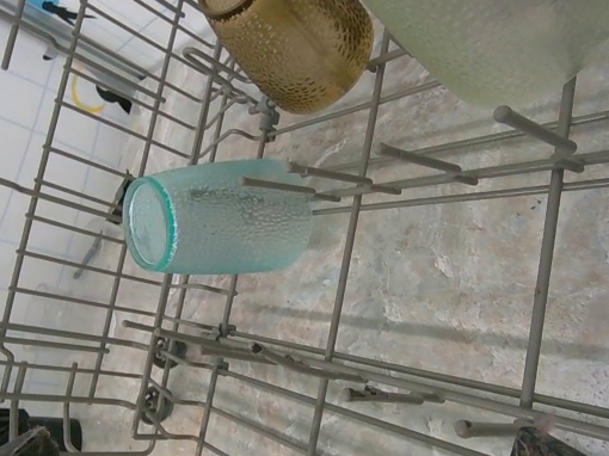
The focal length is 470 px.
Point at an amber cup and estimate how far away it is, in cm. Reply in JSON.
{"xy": [291, 38], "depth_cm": 23.0}
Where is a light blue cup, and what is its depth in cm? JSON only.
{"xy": [220, 217], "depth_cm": 26.1}
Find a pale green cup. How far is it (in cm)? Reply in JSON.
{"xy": [494, 38], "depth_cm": 16.9}
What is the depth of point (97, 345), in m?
0.63
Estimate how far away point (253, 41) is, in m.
0.23
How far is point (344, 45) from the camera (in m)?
0.24
